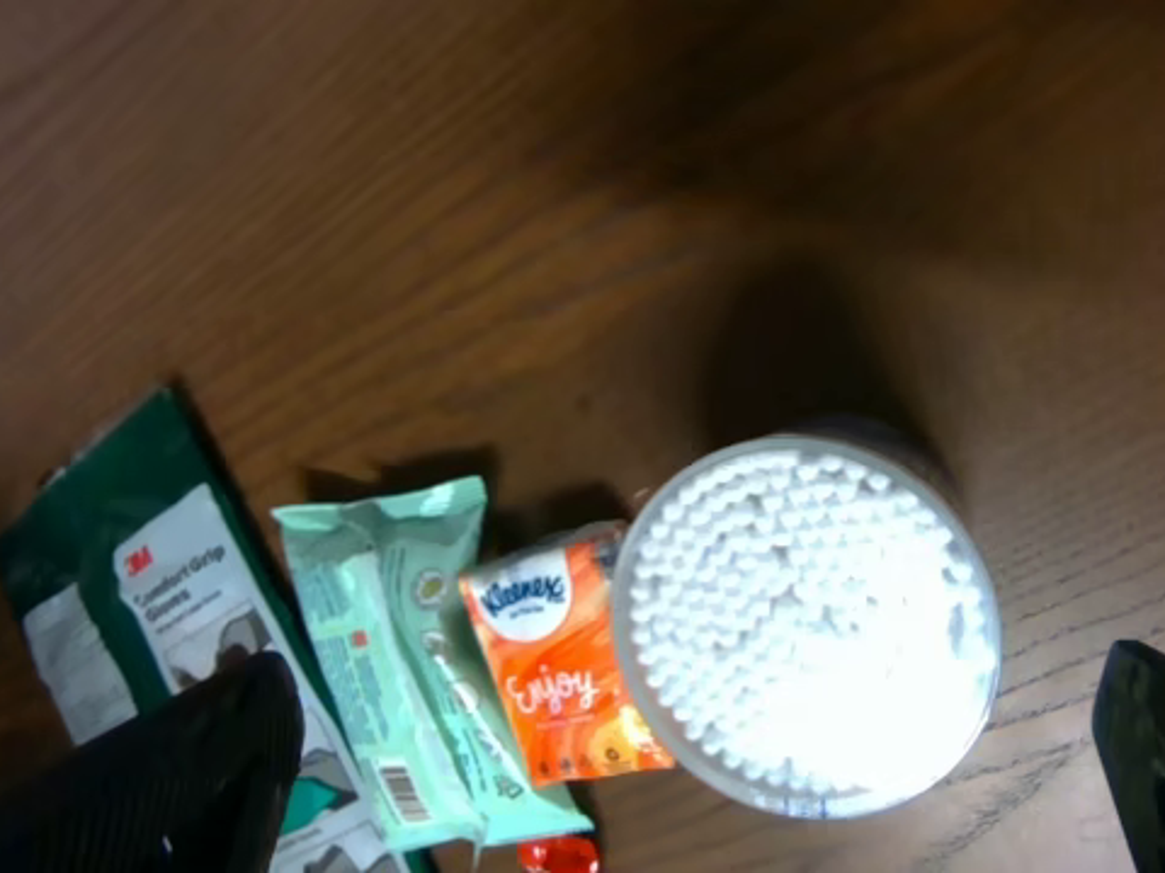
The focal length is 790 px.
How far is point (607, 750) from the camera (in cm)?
23.8
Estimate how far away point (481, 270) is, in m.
0.264
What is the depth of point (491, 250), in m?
0.262
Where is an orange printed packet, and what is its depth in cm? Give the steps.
Location: (537, 595)
Edge pixels: (540, 550), (590, 777)
Size in pixels = sqrt((590 - 540)^2 + (777 - 550)^2) = 232 px
Actual size ≈ 7.2 cm
Depth = focal length * actual size / size in pixels = 790 * 7.2 / 232 = 24.5 cm
